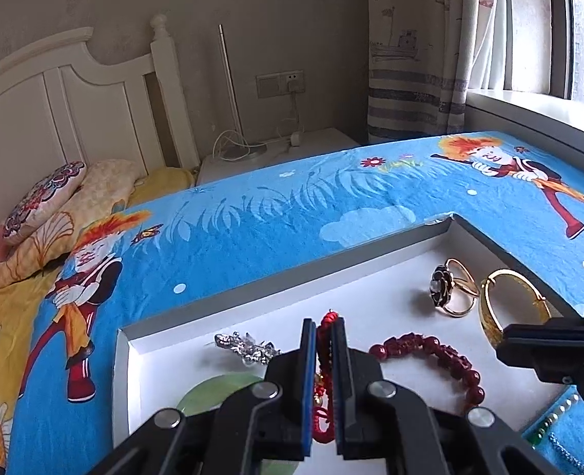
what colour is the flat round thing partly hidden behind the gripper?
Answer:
it's a pale green.
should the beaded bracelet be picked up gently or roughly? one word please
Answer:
gently
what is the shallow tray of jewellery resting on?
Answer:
the tray is on a bed with a cartoon-print cover.
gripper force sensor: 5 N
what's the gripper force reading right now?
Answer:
it's 5 N
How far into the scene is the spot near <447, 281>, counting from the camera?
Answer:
19.6 cm.
